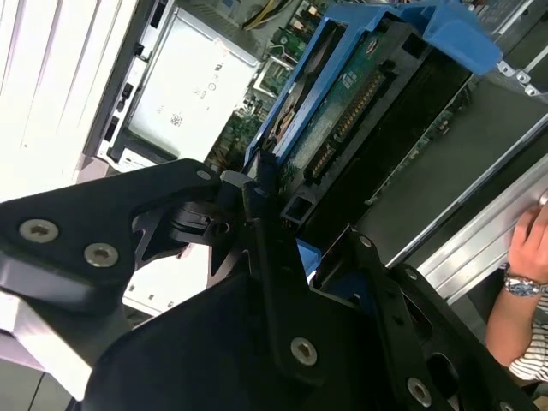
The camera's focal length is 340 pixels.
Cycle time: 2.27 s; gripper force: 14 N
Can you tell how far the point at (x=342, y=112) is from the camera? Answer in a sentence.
The point at (x=342, y=112) appears at a camera distance of 117mm.
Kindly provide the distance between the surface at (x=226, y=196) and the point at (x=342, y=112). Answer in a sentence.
Measured in 3D, the distance from the surface at (x=226, y=196) to the point at (x=342, y=112) is 50mm.
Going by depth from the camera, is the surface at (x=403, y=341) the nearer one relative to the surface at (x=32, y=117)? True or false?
true
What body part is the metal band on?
Wrist
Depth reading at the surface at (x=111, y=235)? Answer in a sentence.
The surface at (x=111, y=235) appears at a camera distance of 76mm.
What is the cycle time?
The cycle time is 2.27 s.
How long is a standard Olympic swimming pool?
50 metres
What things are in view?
Black gripper, opened electronics, metal panels, a person's arm
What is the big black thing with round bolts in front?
A robot gripper
